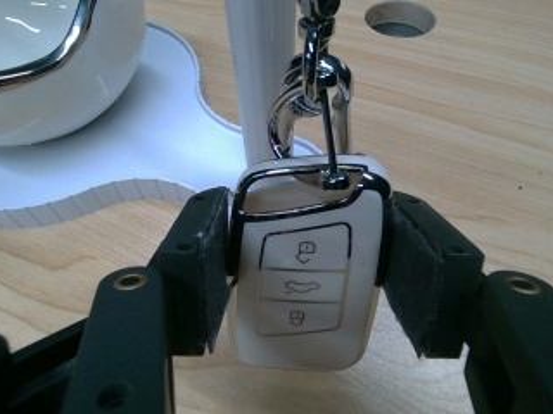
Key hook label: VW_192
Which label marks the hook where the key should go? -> The key should go on the hook labelled VW_192.
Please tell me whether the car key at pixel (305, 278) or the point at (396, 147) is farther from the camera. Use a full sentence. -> In this photo, of the car key at pixel (305, 278) and the point at (396, 147), the more distant one is the point at (396, 147).
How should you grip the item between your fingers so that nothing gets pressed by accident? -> By its sides, off the buttons
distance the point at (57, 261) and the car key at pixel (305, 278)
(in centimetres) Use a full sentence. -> From the point at (57, 261) to the car key at pixel (305, 278) it is 13.3 cm.
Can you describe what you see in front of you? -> A white car key with three buttons hangs from a silver chain between two black gripper fingers, with a white stand and a wood-look tabletop behind it.
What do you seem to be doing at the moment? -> Grasping a hanging car key
